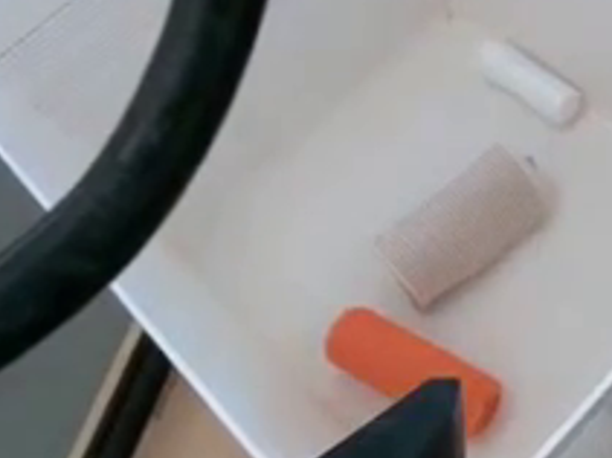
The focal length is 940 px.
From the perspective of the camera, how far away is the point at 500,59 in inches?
25.33

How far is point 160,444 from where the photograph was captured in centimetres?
62.8

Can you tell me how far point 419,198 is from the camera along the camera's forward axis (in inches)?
24.86

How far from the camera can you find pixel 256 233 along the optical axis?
659 mm

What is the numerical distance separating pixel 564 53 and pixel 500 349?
0.662 feet

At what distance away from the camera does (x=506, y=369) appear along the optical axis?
547 mm

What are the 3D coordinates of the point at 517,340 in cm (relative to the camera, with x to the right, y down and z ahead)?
(12.6, 6.7, 55.3)

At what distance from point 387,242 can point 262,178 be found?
0.380 ft

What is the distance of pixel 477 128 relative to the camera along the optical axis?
25.21 inches

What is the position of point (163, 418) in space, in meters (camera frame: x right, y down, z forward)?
(-0.086, 0.121, 0.635)

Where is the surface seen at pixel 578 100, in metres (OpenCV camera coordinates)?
(0.180, -0.087, 0.605)

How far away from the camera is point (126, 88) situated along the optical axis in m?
0.563

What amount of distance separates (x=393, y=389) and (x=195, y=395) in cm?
14.3

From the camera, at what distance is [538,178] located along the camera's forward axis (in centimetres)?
60.0

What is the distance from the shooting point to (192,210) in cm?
63.7
